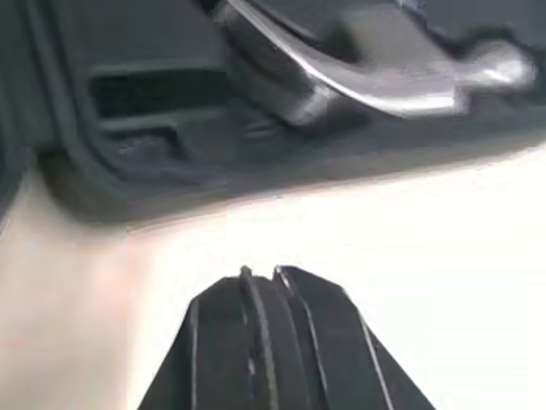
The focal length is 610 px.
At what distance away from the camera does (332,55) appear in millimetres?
168

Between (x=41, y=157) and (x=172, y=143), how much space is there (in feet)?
0.099

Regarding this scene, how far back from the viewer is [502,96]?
0.191m

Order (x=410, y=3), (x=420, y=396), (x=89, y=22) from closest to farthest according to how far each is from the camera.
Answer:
(x=420, y=396)
(x=89, y=22)
(x=410, y=3)

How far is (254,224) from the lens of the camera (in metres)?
0.145

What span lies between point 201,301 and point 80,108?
6.3cm

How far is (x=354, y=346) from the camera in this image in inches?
2.83

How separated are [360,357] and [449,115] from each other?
120mm

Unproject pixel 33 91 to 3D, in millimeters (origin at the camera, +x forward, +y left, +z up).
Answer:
(121, 49, 23)

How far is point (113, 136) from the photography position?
0.129 m

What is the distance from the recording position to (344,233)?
0.515 feet

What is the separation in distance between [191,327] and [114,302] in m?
0.055

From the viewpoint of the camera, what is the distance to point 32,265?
0.118 m

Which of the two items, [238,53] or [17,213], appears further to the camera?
[238,53]

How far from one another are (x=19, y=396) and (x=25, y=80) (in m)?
0.062

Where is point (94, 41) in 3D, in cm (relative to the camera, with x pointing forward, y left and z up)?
(13.3, 4.0, 3.6)

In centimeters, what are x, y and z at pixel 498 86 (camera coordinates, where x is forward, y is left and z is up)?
(19.2, -6.8, 3.6)

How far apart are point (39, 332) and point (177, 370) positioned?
2.23 inches

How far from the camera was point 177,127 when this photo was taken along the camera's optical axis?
142mm

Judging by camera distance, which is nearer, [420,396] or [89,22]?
[420,396]

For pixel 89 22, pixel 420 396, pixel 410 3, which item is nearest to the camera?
pixel 420 396

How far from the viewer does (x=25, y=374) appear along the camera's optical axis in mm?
109

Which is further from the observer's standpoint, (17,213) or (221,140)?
(221,140)
